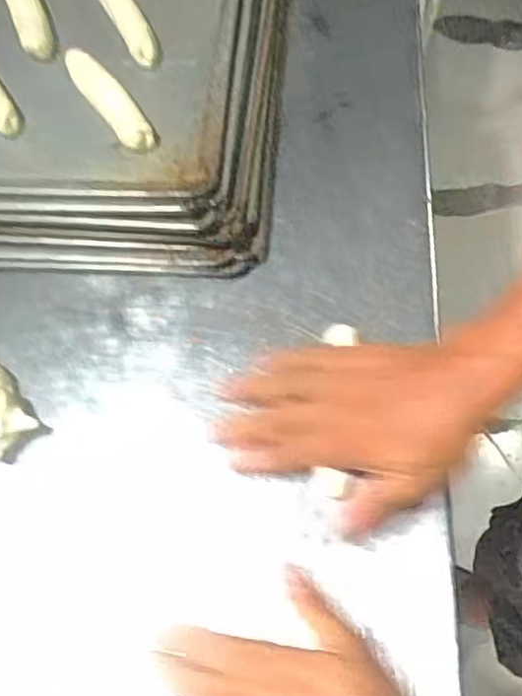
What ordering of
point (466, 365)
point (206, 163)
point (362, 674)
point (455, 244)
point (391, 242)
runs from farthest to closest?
point (455, 244), point (391, 242), point (206, 163), point (466, 365), point (362, 674)

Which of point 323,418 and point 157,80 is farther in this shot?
point 157,80

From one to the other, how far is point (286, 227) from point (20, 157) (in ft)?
0.629

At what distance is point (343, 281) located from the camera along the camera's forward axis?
1.598 feet

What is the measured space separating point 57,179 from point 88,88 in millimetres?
71

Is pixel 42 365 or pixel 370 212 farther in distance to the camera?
pixel 370 212

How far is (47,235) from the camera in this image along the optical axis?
47.6 centimetres

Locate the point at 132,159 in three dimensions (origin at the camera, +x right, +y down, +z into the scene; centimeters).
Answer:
(-8.6, -12.6, 46.1)

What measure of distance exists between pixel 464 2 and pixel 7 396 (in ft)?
5.752

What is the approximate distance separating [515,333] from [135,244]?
262 mm

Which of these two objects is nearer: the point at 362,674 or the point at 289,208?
the point at 362,674

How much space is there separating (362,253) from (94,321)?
20.3cm

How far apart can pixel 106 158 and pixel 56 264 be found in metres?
0.084

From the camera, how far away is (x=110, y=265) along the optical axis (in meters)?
0.486

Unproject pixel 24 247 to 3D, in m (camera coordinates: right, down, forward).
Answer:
(-0.167, -0.070, 0.485)

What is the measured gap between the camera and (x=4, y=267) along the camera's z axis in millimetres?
494

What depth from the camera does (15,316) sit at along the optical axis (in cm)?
48.2

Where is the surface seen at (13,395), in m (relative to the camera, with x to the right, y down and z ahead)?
(-0.157, 0.031, 0.430)

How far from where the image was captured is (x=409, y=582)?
19.08 inches

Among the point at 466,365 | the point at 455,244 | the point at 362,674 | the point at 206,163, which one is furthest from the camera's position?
the point at 455,244

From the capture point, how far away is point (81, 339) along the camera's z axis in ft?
1.544

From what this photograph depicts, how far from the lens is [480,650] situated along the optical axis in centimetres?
101.8

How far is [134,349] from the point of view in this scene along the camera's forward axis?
467 millimetres
